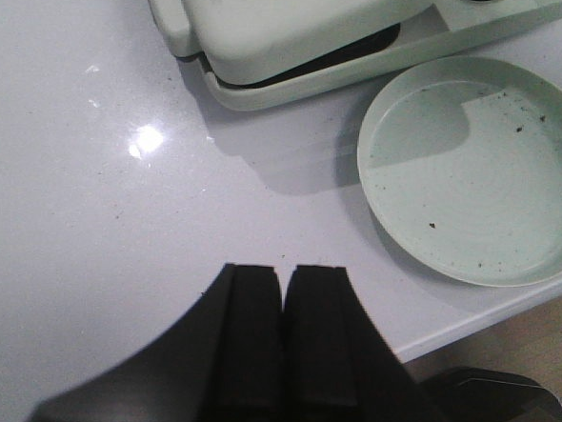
Q: the depth at the spot at pixel [460, 371]?
A: It's roughly 103.8cm from the lens.
Q: Figure out whether the spot at pixel [507, 251] or the spot at pixel [284, 324] is nearer the camera.
A: The spot at pixel [284, 324], I think.
Q: What distance is the spot at pixel [497, 124] from the camera at?
A: I'd say 37.0cm.
